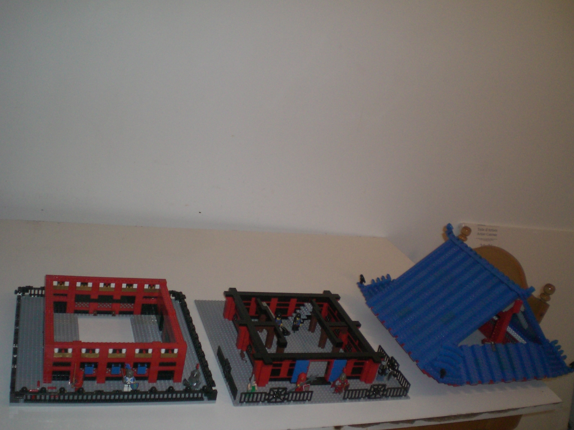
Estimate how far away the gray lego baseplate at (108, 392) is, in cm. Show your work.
Edges: (12, 344), (201, 344)
Actual size ≈ 37.3 cm
Apparent size = 201 − 12 = 189 px
Focal length ≈ 630 px
Depth = focal length × actual size ÷ apparent size = 630 × 37.3 ÷ 189 = 124.3 cm
